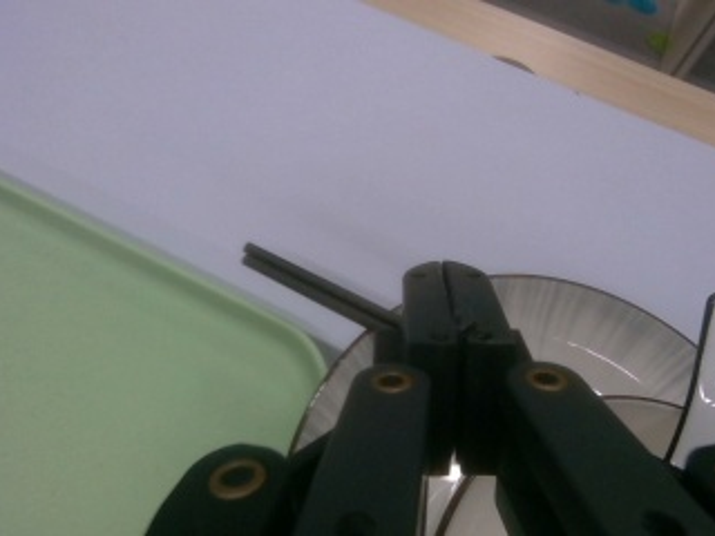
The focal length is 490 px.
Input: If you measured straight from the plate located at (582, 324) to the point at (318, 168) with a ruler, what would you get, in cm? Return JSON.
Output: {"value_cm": 14.6}
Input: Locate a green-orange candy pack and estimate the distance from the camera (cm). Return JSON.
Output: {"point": null, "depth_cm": null}
